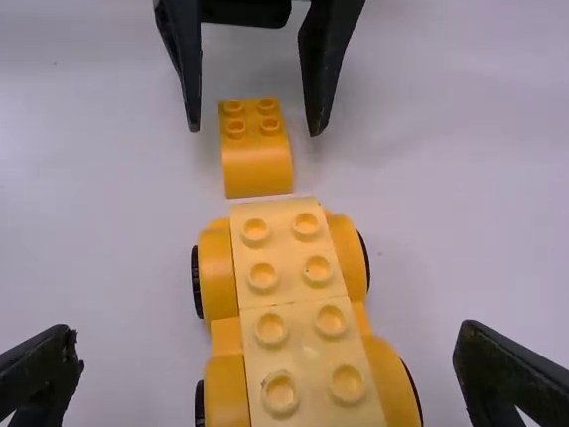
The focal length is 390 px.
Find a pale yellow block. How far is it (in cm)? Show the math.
Location: (312, 386)
Endpoints: (247, 377), (368, 365)
Size in the image = √((368 - 247)² + (377 - 365)²) = 122 px
True size ≈ 3.1 cm
Depth = focal length · true size / size in the image = 390 · 3.1 / 122 = 9.9 cm
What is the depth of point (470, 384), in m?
0.088
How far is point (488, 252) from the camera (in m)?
0.167
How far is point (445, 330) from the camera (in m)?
0.145
